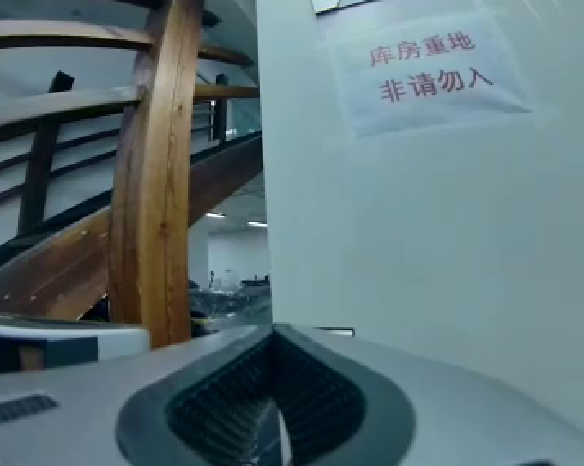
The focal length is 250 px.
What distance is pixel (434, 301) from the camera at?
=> approximately 0.305 m
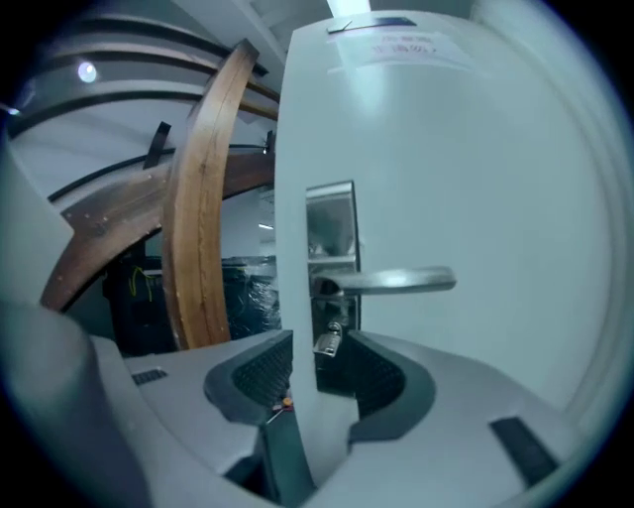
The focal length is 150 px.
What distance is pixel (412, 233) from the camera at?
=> approximately 0.151 m
